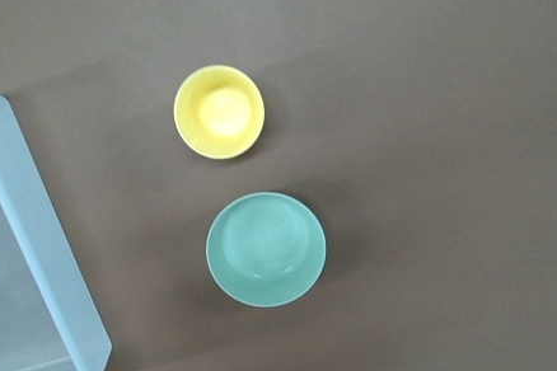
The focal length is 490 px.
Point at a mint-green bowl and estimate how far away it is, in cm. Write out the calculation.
Location: (265, 239)
Edge pixels: (206, 249), (324, 249)
Size in pixels = 324 − 206 = 118 px
Actual size ≈ 12.2 cm
Depth = focal length × actual size / size in pixels = 490 × 12.2 / 118 = 50.7 cm
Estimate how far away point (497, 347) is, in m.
0.570
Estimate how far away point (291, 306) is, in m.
0.558
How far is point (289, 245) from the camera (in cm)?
53.0
